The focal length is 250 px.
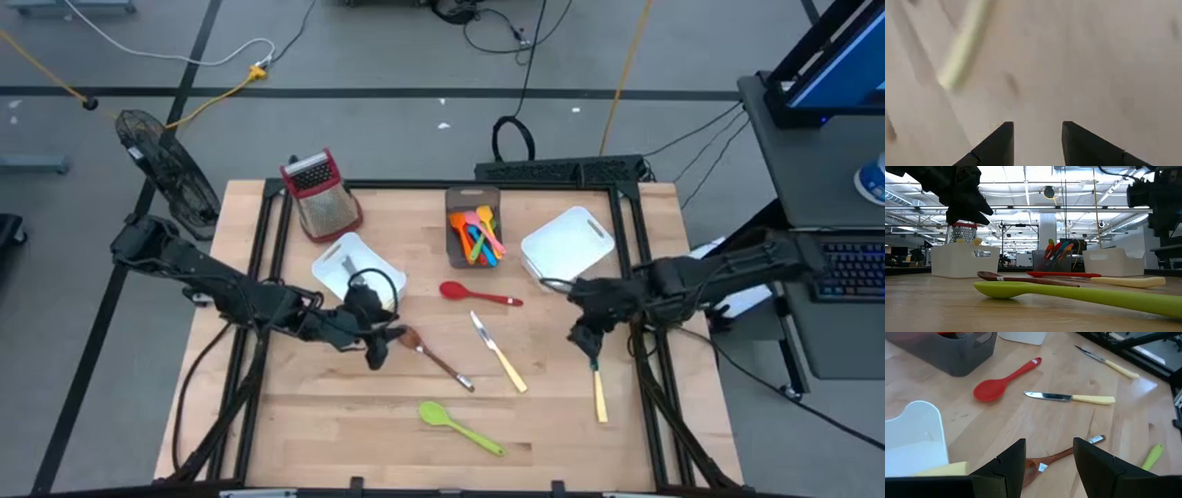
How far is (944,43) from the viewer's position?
255 mm

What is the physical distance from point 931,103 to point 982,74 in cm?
7.5

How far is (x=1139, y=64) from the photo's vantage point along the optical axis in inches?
7.22

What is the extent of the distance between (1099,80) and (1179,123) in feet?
0.198

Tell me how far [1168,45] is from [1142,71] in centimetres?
2.3

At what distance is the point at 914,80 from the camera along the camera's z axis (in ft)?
0.900

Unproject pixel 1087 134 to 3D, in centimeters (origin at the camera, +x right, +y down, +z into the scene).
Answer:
(2.0, 1.9, 9.2)

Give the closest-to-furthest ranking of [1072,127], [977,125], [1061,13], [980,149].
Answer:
1. [980,149]
2. [1072,127]
3. [1061,13]
4. [977,125]

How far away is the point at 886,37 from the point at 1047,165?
0.246 meters

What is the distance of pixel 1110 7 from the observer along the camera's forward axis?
0.624ft

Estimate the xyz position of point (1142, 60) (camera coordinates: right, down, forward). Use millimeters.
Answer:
(77, -16, 183)

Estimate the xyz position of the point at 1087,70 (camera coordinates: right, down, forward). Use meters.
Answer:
(0.042, -0.009, 0.198)

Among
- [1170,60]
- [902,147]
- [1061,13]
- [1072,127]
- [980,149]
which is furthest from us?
[902,147]

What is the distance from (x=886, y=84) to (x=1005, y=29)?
0.588 ft

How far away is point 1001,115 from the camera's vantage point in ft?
0.754

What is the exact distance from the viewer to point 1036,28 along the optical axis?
0.214 metres

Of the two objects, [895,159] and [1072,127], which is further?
[895,159]

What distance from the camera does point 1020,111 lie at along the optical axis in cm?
22.2

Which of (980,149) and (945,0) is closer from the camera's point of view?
(980,149)

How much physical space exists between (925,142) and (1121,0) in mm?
241

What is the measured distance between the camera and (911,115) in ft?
0.913

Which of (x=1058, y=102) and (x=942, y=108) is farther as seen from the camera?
(x=942, y=108)

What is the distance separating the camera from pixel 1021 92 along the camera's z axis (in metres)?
0.221
